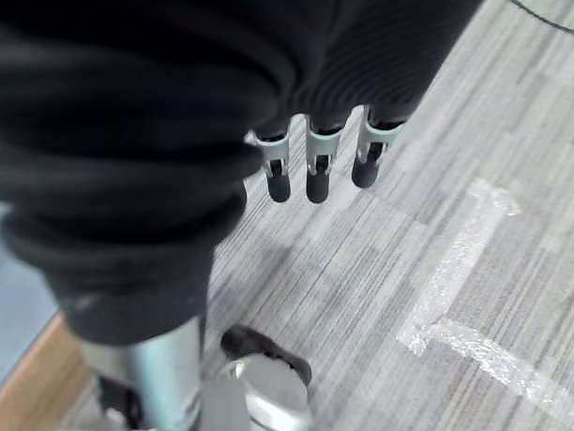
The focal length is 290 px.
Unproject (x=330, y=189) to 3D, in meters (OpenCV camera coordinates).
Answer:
(0.080, -0.048, 0.560)

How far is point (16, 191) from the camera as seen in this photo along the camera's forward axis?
0.154 ft

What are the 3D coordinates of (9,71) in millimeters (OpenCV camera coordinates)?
(-40, -21, 41)

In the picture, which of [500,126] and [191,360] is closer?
[191,360]

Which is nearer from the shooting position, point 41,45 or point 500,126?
point 41,45

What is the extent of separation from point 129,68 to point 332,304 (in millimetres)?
511

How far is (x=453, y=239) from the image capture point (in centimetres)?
52.9

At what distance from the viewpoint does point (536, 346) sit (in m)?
0.490

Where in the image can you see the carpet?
[473, 158]

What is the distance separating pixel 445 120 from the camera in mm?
574

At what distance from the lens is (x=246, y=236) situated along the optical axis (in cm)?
54.5

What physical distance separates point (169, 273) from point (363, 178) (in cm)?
15.2

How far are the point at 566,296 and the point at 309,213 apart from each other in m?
0.439

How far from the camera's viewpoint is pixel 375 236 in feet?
1.762

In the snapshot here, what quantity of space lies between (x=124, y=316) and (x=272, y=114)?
59 mm

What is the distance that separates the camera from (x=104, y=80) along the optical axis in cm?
4.5

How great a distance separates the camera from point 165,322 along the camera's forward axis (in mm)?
67
